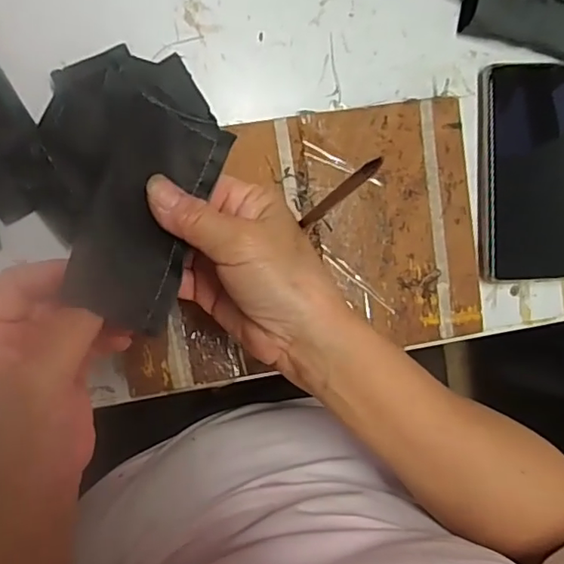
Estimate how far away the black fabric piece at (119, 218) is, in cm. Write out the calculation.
Opposite edges: (186, 112), (107, 325)
Physical size ≈ 10.9 cm
Size in pixels = √((186 − 107)² + (325 − 112)²) = 227 px
Focal length ≈ 560 px
Distance = focal length × physical size ÷ size in pixels = 560 × 10.9 ÷ 227 = 26.9 cm
